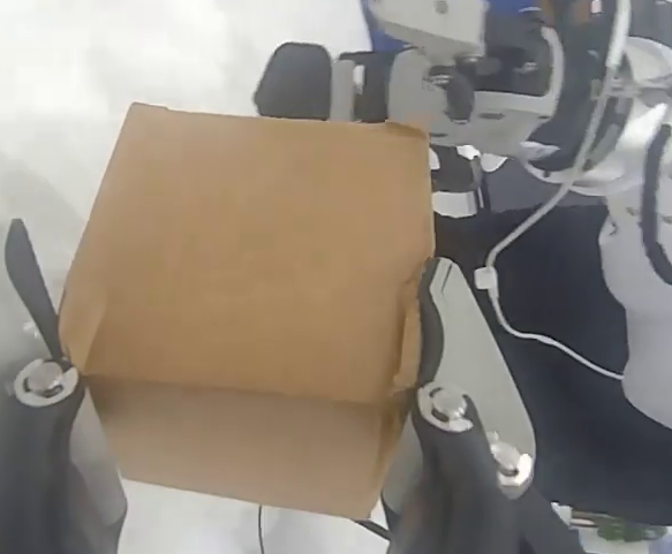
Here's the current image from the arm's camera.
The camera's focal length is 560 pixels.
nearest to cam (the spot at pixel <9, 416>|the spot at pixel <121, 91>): spot at pixel <9, 416>
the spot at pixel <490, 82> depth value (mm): 232
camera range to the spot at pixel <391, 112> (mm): 279
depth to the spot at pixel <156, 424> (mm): 108
